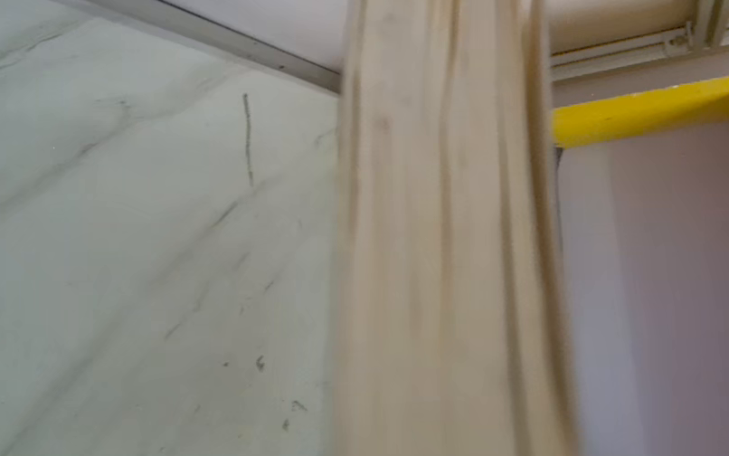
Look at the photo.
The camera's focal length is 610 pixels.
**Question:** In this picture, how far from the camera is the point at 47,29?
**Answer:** 0.367 m

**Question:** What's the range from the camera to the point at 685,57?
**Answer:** 0.630 m

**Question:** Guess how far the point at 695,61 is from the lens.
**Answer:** 0.630 m

